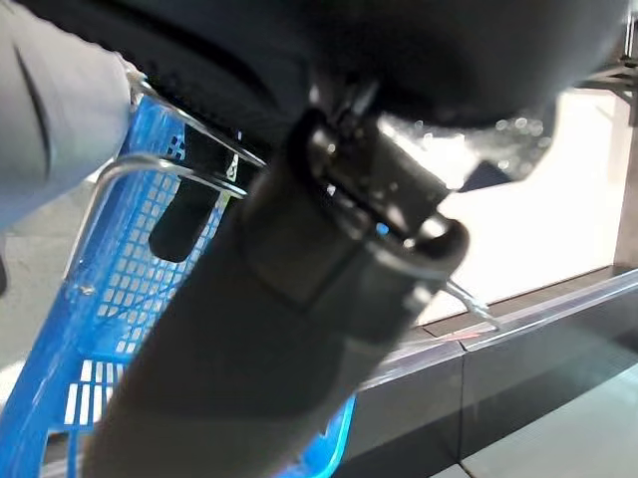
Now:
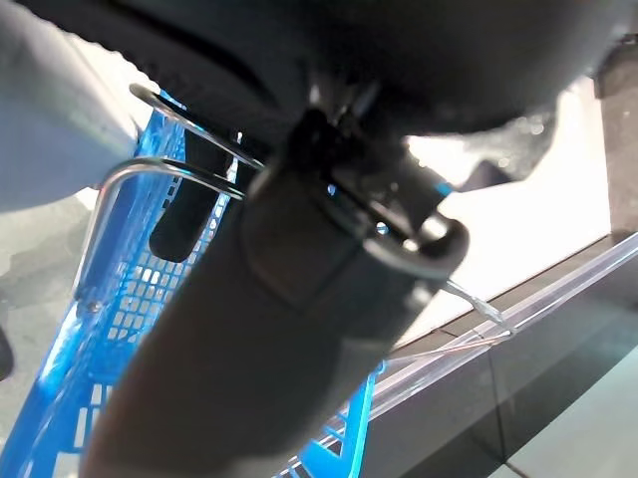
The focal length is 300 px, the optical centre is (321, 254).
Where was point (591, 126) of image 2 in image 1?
[618, 153]
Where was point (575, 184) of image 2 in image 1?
[589, 209]
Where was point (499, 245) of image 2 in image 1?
[499, 256]
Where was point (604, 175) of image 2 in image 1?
[620, 205]
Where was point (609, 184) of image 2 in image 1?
[623, 215]
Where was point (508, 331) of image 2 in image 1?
[488, 340]
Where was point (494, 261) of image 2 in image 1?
[490, 271]
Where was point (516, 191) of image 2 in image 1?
[528, 205]
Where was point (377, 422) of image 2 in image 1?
hidden
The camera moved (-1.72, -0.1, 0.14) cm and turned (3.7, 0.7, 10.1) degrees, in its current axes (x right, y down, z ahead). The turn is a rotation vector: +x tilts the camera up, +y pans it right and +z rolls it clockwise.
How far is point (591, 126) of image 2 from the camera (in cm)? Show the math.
Same point in image 1: (618, 153)
Lens distortion: small
With the camera's turn undone = (618, 153) rotated by (-3.7, -0.7, -10.1) degrees = (584, 127)
Disparity in x = 584 - 591 = -7 px, too small to triangulate
Depth ≈ 101.1 cm
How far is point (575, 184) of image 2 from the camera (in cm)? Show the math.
Same point in image 1: (589, 209)
Lens distortion: small
With the camera's turn undone = (589, 209) rotated by (-3.7, -0.7, -10.1) degrees = (569, 184)
Disparity in x = 569 - 575 = -6 px, too small to triangulate
Depth ≈ 100.0 cm
